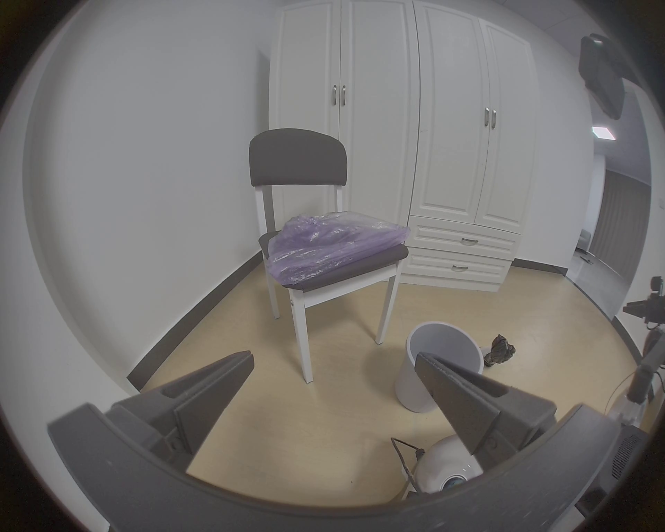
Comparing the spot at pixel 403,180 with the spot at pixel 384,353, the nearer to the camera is the spot at pixel 384,353.
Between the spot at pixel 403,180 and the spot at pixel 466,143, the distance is 0.400 m.
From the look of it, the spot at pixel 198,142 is 0.613 m from the camera.
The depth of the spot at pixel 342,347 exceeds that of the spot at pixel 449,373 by 0.635 m.
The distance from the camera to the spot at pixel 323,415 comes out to 0.458 m.
